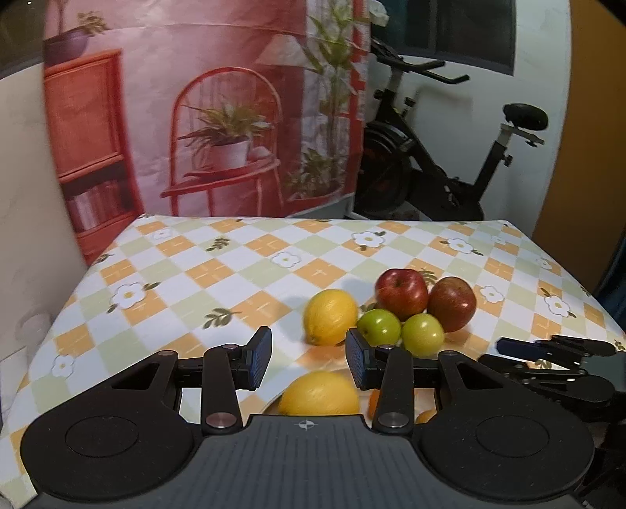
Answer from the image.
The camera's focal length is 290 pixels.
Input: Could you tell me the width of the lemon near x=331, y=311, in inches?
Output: 2.1 in
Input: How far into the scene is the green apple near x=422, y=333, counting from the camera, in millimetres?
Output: 273 mm
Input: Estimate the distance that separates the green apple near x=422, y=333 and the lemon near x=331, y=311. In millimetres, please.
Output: 96 mm
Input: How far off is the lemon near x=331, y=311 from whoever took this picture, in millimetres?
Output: 282 mm
